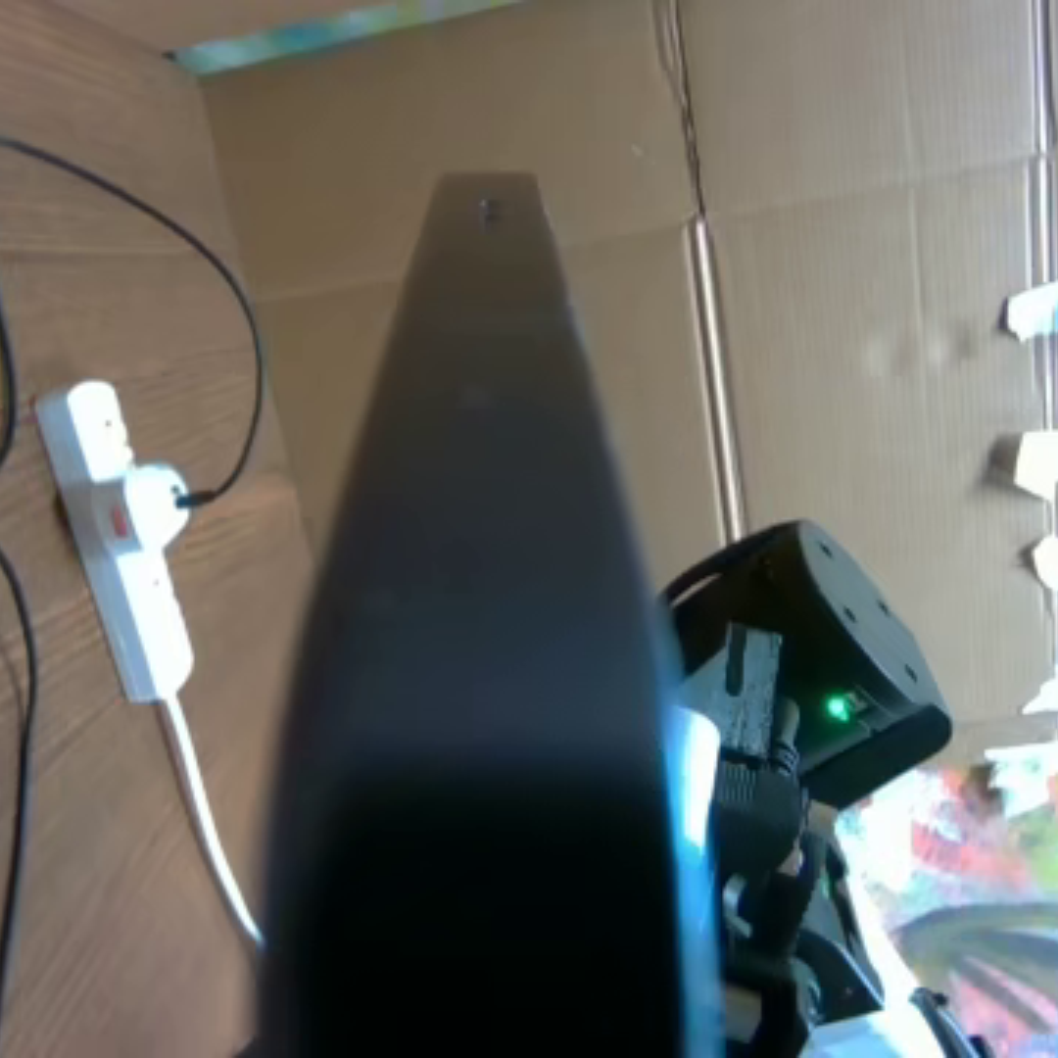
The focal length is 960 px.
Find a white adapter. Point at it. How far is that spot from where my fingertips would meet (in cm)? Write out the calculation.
Where the fingertips would meet: pixel (483, 868), depth ≈ 9.5 cm
White adapter: pixel (127, 518), depth ≈ 56.7 cm
Ahead = object depth − fingertip depth = 56.7 − 9.5 = 47.2 cm
Right of the fingertips ≈ -21.6 cm
Down from the fingertips ≈ -4.1 cm
Distance = √(ahead² + right² + down²) = √(47.2² + (-21.6)² + (-4.1)²) = 52.1 cm
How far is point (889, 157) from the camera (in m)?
0.858
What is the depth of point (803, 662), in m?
0.233
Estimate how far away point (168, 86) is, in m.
0.827
